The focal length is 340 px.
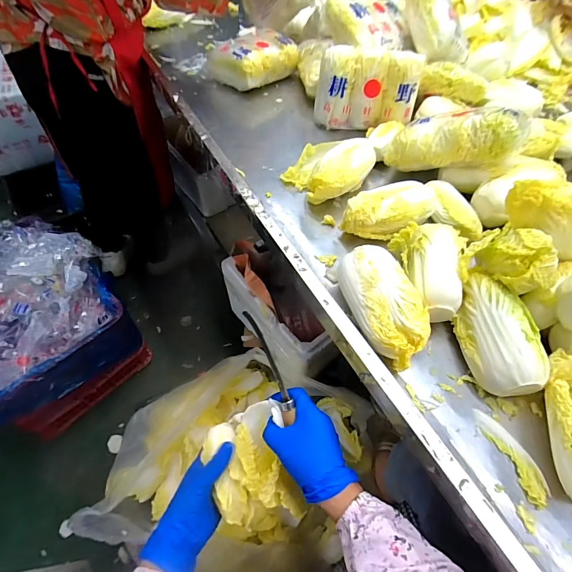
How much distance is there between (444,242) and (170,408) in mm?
777

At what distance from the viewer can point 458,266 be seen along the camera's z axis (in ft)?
1.331

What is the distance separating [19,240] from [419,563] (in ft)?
4.154

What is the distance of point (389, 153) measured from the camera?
59.0cm

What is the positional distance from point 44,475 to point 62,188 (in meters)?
1.074

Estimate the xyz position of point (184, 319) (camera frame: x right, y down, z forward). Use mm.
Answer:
(-399, 133, 1351)

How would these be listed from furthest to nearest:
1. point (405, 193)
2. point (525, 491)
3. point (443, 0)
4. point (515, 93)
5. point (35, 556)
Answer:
1. point (35, 556)
2. point (515, 93)
3. point (443, 0)
4. point (405, 193)
5. point (525, 491)

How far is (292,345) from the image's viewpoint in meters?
0.787

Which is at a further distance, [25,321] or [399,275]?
[25,321]

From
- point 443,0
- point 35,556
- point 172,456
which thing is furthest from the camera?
point 35,556

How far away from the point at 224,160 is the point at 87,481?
1.020 m

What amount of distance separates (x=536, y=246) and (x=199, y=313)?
1.171 metres

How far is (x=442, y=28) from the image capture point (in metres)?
0.633

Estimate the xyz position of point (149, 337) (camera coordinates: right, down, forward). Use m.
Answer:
(-0.522, 0.197, 1.317)

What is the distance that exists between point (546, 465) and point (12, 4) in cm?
113.7

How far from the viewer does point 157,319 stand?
4.436 ft

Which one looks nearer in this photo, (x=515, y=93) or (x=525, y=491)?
(x=525, y=491)

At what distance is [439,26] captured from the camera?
2.066ft

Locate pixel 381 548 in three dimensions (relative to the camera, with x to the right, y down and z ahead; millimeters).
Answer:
(90, 250, 327)

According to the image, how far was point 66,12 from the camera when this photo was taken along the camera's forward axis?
65.9 centimetres

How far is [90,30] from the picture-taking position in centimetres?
68.5

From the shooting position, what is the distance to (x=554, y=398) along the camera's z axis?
0.351 meters

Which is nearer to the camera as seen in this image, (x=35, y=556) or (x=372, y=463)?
(x=372, y=463)
